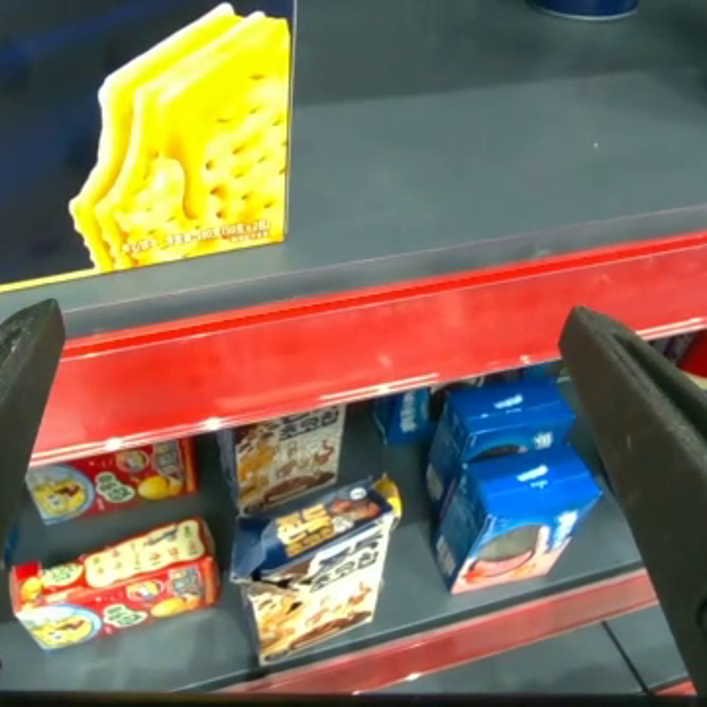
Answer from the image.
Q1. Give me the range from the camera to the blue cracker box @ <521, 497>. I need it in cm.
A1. 48.9 centimeters

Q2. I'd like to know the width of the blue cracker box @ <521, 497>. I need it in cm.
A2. 12.6 centimeters

